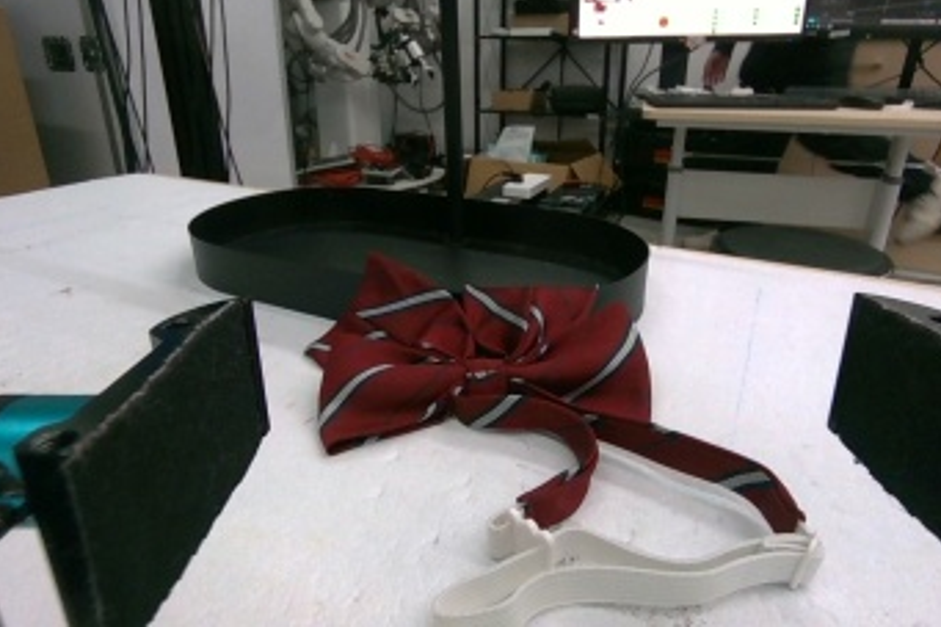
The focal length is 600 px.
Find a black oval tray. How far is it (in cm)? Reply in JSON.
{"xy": [481, 255], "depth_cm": 41.1}
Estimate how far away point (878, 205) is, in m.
1.689
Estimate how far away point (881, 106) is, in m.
1.405
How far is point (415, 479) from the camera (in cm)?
20.1
